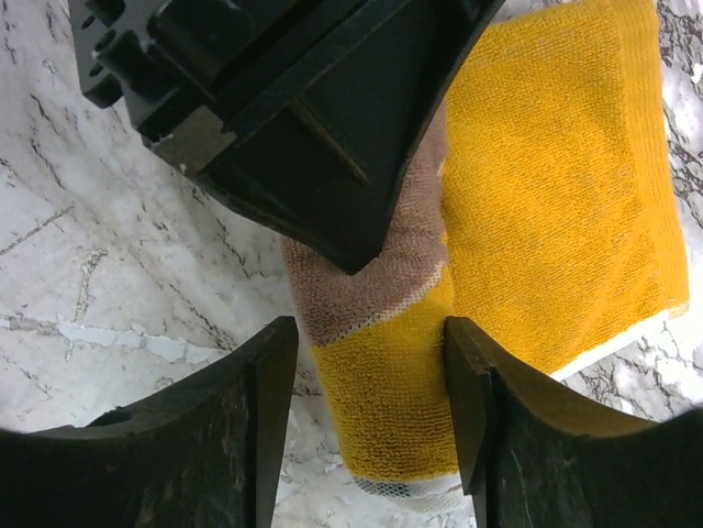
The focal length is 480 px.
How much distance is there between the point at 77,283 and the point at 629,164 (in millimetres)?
201

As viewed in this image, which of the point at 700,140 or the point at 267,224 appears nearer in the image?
the point at 267,224

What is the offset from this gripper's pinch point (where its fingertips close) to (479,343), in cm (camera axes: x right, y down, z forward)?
(2.4, 0.0, -3.6)

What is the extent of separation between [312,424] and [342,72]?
0.130 m

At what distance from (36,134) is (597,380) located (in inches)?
9.00

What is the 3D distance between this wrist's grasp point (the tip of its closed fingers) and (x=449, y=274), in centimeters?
3.0

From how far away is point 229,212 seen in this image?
17.0cm

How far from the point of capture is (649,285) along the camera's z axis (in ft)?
0.587

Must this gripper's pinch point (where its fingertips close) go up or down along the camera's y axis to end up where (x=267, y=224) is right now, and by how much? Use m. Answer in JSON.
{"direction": "up", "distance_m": 0.028}

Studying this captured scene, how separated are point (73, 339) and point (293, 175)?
108mm

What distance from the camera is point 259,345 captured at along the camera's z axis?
0.117 meters

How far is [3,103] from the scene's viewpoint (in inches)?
6.18

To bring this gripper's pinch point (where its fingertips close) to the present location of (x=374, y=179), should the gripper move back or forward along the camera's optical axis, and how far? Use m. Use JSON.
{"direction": "back", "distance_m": 0.027}

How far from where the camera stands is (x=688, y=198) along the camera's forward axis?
0.198 m

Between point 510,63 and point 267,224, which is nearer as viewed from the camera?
point 267,224

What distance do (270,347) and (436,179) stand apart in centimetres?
7.5

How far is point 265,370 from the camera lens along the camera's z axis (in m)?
0.110

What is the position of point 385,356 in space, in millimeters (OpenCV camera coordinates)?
(10, 28, 143)

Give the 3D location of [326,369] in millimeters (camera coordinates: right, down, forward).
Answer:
(-7, 33, 150)

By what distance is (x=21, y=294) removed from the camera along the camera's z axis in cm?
16.2

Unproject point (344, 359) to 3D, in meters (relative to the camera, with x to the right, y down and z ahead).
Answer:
(-0.002, 0.029, 0.146)

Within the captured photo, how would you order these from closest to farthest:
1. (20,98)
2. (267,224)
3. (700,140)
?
(267,224), (20,98), (700,140)

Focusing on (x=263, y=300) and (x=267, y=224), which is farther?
(x=263, y=300)

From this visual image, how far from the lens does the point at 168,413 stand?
3.07 inches

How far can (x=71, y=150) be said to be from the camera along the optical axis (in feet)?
0.527

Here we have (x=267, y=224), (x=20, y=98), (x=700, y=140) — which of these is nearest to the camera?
(x=267, y=224)

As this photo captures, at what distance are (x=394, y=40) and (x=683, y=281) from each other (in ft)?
0.525
